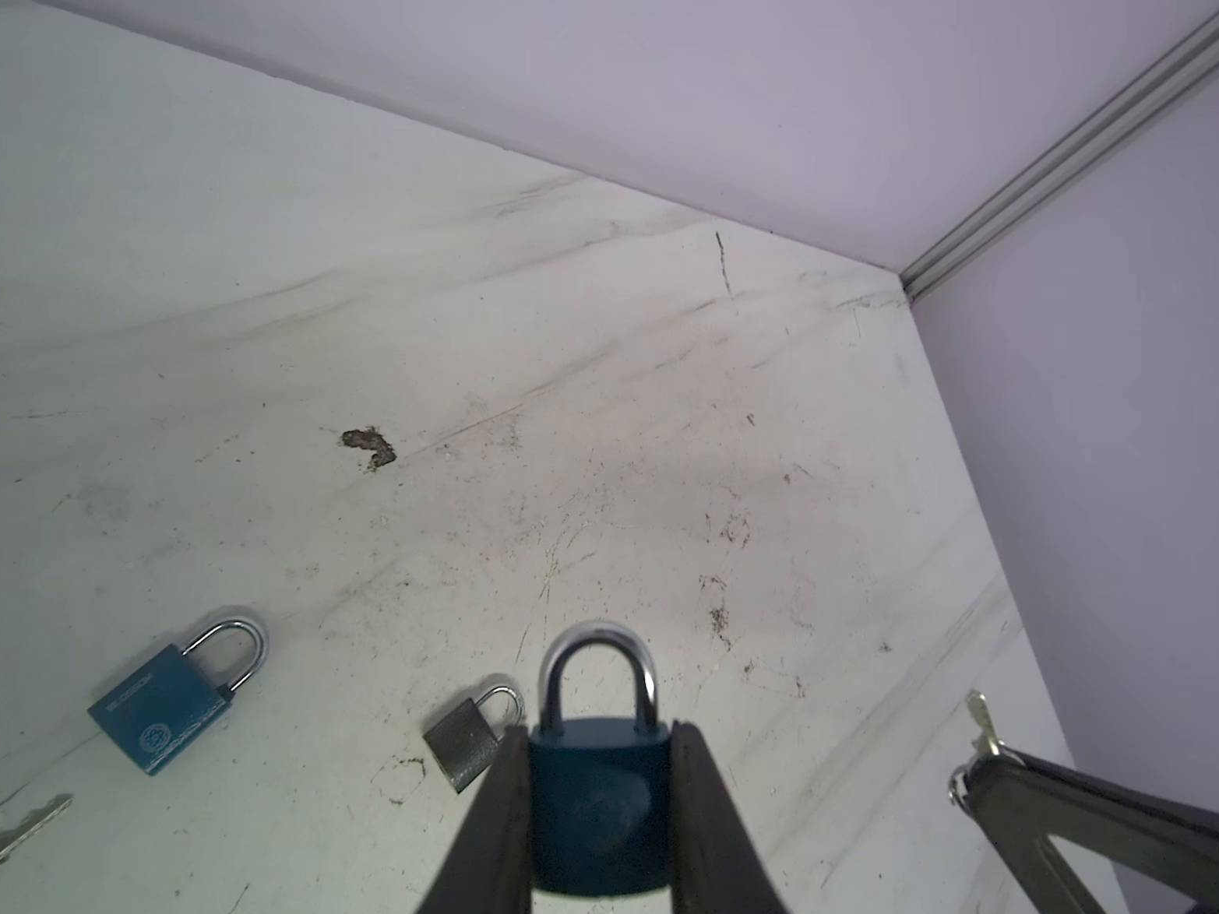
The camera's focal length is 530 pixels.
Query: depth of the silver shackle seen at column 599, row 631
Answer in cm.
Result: 11 centimeters.
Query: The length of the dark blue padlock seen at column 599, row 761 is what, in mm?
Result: I'd guess 45 millimeters.
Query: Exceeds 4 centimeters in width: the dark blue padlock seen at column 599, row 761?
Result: No
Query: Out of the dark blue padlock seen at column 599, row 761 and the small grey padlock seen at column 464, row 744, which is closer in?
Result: It looks like the dark blue padlock is nearer.
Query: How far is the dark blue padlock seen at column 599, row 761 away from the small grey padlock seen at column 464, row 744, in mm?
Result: roughly 219 millimeters
